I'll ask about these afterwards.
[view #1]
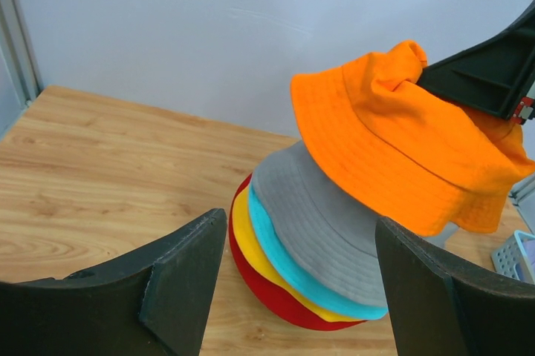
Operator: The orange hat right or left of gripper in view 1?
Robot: right
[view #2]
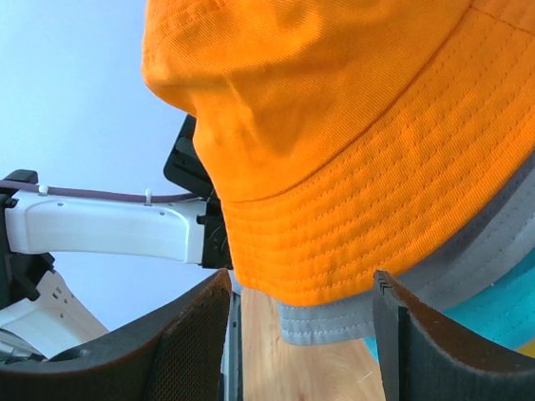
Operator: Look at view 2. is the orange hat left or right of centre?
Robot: right
